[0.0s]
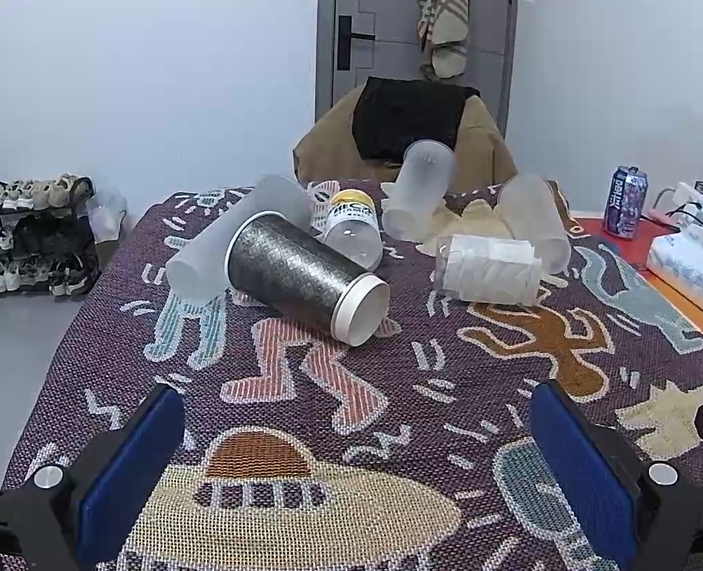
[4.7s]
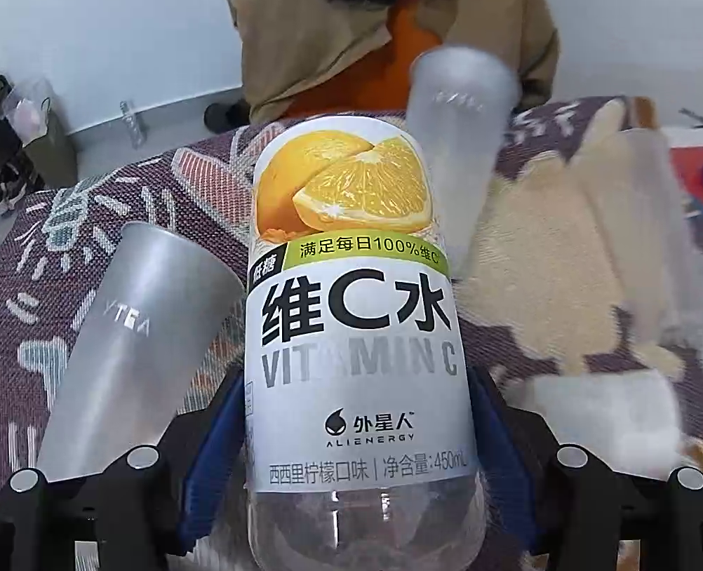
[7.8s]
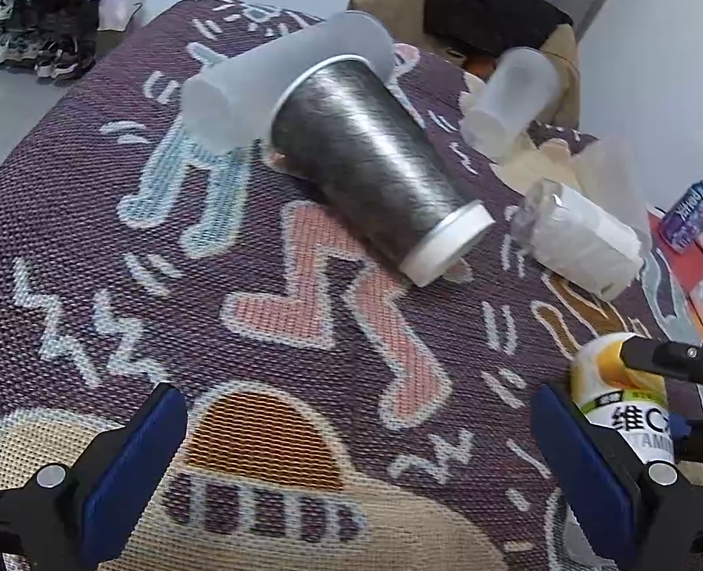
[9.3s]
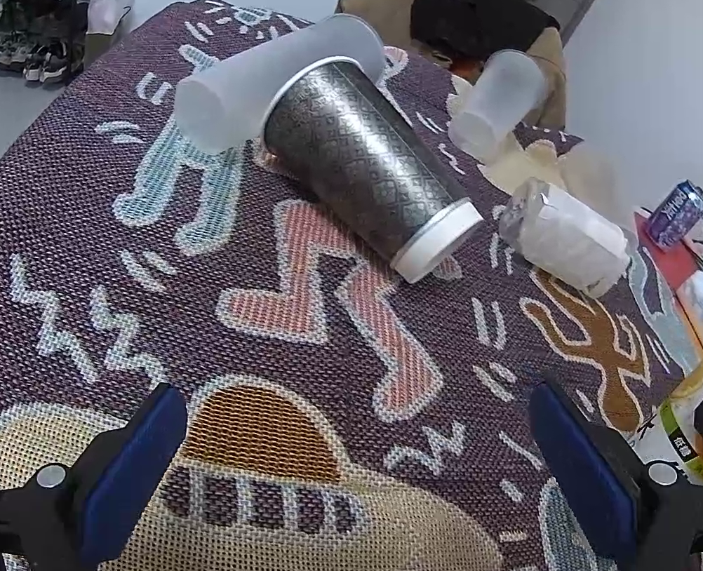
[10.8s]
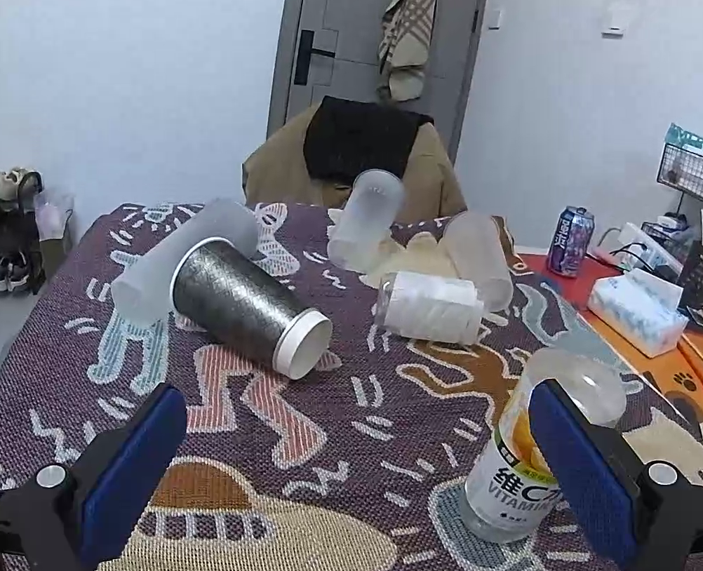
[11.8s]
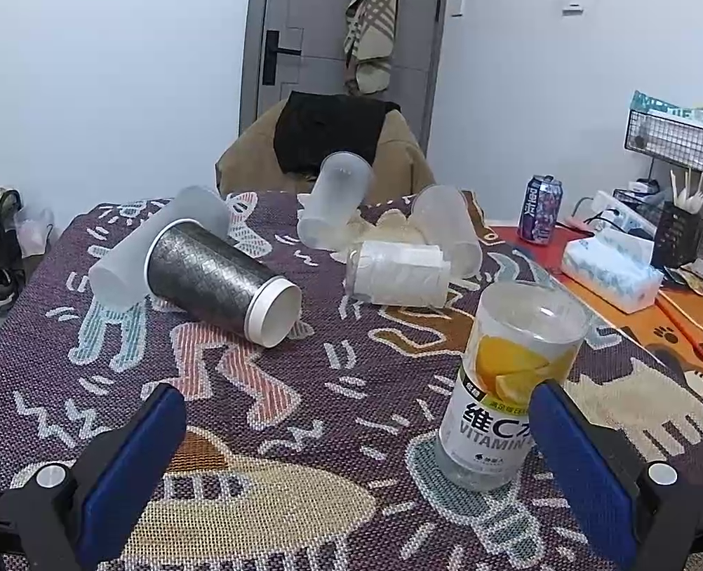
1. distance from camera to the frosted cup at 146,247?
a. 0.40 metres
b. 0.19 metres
a. 0.40 metres
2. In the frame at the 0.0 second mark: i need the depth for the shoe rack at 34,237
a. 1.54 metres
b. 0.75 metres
a. 1.54 metres
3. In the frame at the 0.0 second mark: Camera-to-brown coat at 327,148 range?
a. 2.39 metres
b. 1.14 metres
b. 1.14 metres
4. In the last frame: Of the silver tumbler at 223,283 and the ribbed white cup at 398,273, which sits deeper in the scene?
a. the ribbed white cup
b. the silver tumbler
a. the ribbed white cup
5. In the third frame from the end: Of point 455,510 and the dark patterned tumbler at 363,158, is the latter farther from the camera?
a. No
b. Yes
b. Yes
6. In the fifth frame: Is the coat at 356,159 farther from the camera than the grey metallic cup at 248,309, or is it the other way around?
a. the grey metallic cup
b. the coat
b. the coat
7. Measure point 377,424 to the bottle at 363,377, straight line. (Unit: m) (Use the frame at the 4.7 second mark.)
0.01 metres
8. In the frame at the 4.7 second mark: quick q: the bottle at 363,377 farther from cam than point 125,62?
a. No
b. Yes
a. No
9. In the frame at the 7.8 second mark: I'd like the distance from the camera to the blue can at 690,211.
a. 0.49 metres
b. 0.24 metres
a. 0.49 metres
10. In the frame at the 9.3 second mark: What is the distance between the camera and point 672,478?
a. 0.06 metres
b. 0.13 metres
a. 0.06 metres
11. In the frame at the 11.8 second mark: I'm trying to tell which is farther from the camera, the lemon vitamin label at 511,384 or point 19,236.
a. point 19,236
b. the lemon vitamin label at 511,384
a. point 19,236
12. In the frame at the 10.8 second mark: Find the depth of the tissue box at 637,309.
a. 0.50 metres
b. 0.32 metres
a. 0.50 metres
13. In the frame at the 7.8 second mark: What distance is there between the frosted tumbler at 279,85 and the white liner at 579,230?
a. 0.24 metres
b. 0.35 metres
a. 0.24 metres
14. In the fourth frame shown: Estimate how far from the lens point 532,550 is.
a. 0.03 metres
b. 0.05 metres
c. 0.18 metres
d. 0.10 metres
c. 0.18 metres
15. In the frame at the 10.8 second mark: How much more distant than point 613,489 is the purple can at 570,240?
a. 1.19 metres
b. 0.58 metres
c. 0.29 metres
b. 0.58 metres
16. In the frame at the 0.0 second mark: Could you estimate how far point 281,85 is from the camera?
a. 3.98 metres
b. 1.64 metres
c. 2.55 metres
b. 1.64 metres
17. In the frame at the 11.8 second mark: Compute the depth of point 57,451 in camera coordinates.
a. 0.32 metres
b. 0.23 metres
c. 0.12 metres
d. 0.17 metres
b. 0.23 metres
